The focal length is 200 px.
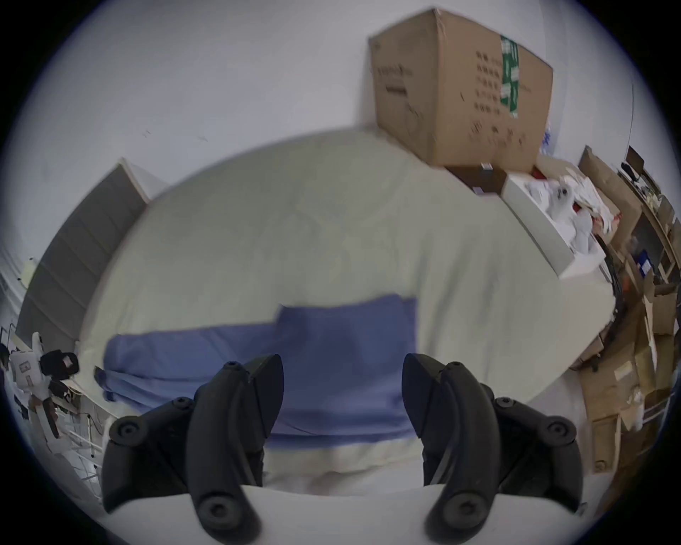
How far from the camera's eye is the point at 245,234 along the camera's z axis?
1.382 ft

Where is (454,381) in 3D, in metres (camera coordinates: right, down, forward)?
(0.048, 0.046, 0.068)

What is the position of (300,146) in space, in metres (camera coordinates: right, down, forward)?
(-0.169, -0.538, 0.739)

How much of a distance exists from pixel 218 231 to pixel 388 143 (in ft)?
2.195

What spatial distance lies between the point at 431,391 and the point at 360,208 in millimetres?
396

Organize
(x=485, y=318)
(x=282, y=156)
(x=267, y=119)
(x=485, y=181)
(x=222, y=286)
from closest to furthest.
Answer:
(x=485, y=318)
(x=222, y=286)
(x=485, y=181)
(x=282, y=156)
(x=267, y=119)

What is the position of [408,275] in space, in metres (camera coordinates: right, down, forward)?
(0.109, 0.004, 0.310)

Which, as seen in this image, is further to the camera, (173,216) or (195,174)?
(195,174)

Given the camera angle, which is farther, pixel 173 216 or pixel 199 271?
pixel 173 216

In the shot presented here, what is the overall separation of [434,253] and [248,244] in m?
0.369

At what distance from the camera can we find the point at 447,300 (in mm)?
275

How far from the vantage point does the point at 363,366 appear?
0.237 m

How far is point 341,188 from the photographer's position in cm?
47.6

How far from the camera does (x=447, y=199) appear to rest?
41.6 centimetres

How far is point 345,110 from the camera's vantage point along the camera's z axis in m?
0.811

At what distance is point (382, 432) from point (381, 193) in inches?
18.11

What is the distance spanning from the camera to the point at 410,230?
1.205 feet

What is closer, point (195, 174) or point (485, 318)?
point (485, 318)

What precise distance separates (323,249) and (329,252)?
1.4 cm

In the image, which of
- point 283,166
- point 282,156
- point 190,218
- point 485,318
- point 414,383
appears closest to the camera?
point 414,383

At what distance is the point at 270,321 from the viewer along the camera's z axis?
290 millimetres

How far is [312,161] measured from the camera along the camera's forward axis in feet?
1.993

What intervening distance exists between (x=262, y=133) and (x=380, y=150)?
0.651 metres
